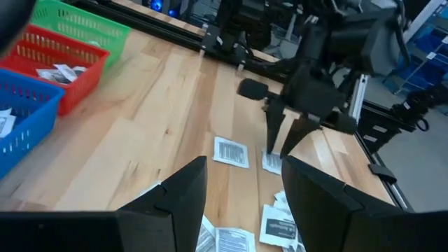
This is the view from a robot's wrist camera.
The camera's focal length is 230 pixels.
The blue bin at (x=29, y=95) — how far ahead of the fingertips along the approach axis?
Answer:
157 millimetres
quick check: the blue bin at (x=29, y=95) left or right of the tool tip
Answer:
Left
